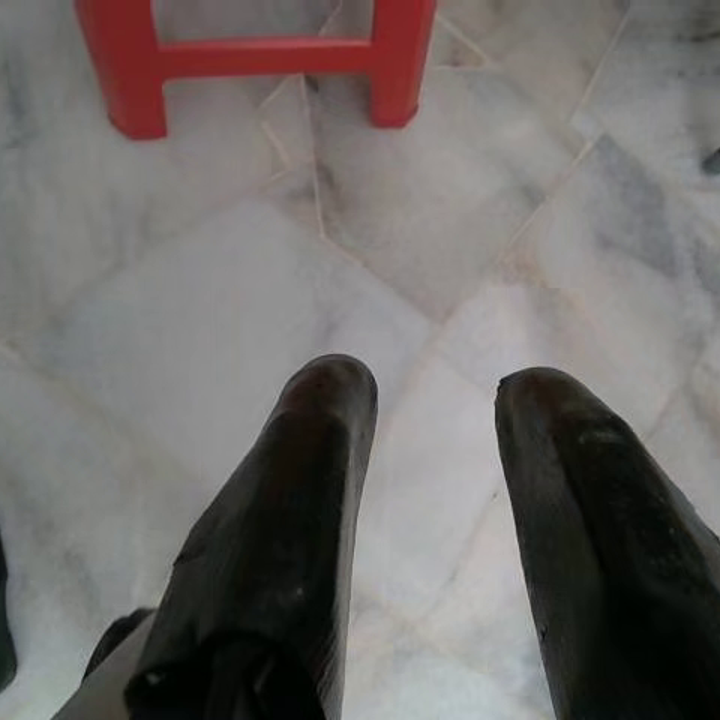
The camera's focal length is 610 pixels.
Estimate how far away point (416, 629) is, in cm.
65.2
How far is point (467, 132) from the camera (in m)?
0.734
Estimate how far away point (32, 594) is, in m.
0.591
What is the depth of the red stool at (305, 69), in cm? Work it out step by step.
True size ≈ 31.4 cm
Edge pixels: (96, 69), (423, 69)
Size in pixels = 423 − 96 = 327 px
Distance = focal length × true size / size in pixels = 610 × 31.4 / 327 = 58.6 cm
